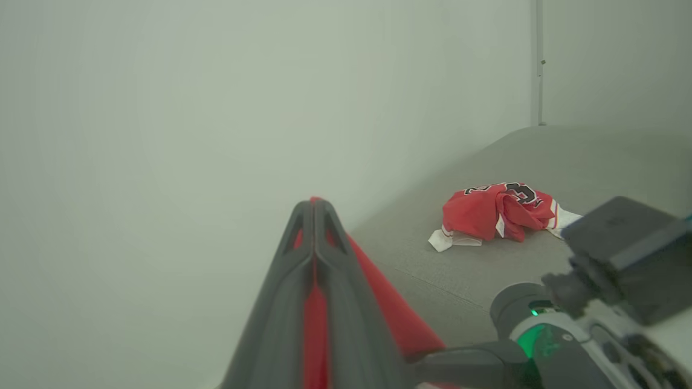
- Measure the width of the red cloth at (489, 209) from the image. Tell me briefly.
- Roughly 88 mm.
